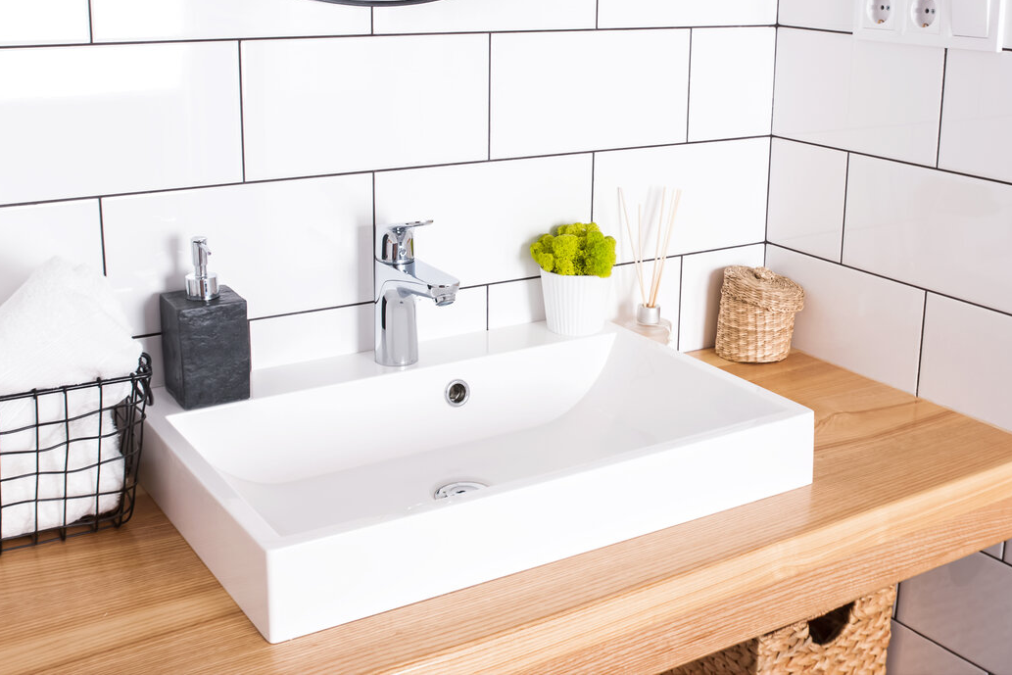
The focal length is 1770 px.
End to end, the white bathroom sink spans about 0.7 meters.
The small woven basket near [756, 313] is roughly 0.1 meters across.
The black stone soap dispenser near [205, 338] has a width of 0.1 meters.
